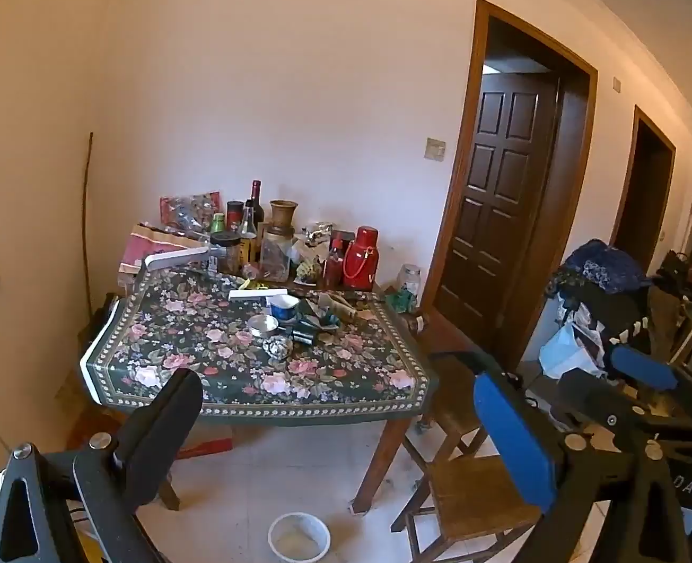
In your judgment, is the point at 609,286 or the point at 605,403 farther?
the point at 609,286

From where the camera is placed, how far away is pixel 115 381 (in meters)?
0.517

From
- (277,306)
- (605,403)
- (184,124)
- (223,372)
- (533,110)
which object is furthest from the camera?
(533,110)

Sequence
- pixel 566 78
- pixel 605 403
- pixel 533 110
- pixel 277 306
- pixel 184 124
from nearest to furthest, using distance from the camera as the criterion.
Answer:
pixel 605 403, pixel 277 306, pixel 184 124, pixel 566 78, pixel 533 110

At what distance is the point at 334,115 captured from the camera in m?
1.091

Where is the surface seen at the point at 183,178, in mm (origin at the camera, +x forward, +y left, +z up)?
(1061, 598, 383)

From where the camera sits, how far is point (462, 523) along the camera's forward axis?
1.950 feet

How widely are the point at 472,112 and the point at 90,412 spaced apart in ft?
6.549

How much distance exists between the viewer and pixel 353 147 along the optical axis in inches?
45.59

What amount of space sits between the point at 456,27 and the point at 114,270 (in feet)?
5.770

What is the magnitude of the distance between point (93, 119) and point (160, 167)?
386 mm

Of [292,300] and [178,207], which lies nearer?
[292,300]

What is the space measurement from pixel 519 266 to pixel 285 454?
1686 millimetres

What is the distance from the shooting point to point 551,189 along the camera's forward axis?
61.68 inches

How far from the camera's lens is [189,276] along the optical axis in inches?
32.84

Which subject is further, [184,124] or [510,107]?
[510,107]

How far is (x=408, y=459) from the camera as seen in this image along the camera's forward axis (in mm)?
1246

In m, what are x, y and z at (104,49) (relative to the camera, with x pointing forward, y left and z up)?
(0.748, 0.921, 0.895)

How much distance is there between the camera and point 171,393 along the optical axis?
9.2cm

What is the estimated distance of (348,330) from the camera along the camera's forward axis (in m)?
0.810

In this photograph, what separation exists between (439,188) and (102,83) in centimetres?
145.2

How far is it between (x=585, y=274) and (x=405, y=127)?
4.109 feet

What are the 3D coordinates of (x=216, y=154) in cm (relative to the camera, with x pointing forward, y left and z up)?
(105.8, 46.9, 46.0)
